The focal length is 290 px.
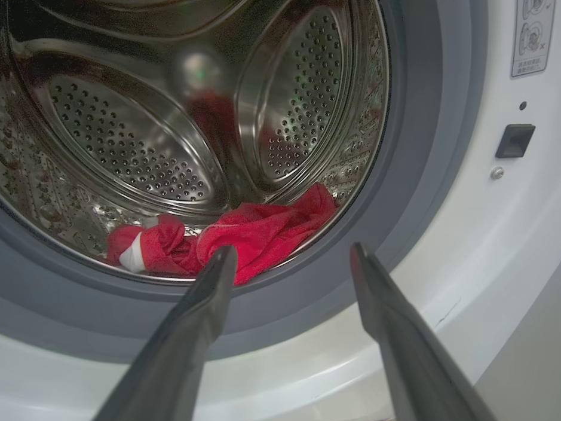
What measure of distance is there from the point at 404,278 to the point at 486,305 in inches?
3.50

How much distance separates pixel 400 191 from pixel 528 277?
5.93 inches

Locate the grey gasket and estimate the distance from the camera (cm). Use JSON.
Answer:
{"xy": [423, 177], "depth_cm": 18.1}

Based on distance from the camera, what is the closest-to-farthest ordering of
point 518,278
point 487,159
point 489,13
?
point 489,13
point 487,159
point 518,278

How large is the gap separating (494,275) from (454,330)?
6.5 centimetres

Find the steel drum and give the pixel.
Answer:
(129, 146)

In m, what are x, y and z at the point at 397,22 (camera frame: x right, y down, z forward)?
(0.069, -0.111, 0.173)

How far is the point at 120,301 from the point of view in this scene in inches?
9.59

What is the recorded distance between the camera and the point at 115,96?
0.425 m

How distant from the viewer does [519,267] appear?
23.1 centimetres

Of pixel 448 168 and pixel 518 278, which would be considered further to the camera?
pixel 518 278

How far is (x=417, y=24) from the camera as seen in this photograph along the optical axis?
0.514ft

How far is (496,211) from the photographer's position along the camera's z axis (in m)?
0.205

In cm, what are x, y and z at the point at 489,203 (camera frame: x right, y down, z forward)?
(14.8, -0.5, 20.0)

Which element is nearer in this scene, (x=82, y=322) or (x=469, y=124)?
(x=469, y=124)

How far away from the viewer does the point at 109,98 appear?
0.421 metres

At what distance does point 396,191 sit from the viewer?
0.208 meters

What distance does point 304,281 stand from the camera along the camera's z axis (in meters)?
0.250

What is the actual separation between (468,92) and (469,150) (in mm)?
39

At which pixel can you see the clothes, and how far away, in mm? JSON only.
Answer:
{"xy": [261, 232], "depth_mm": 270}
